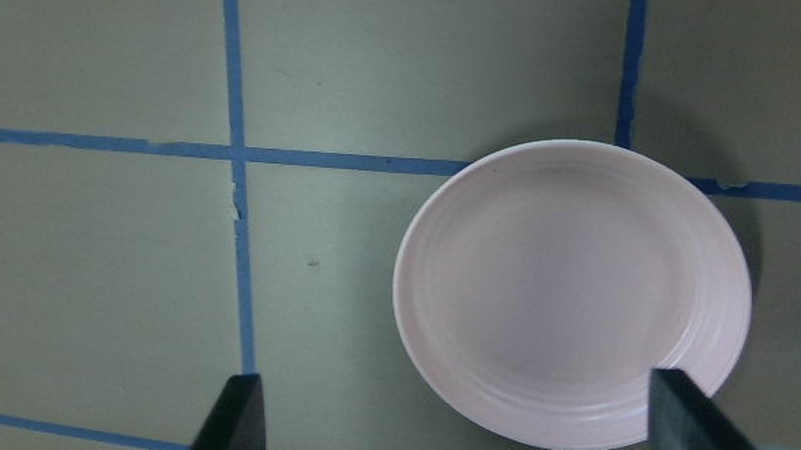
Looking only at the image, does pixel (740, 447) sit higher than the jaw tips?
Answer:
No.
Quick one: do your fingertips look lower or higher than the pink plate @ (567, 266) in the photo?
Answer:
The fingertips are lower in the photo.
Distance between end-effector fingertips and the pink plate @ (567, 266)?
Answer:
My estimate: 9.8 inches.
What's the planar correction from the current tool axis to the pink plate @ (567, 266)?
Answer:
It's 3.5 inches to the right and 1.4 inches down in the gripper's frame.
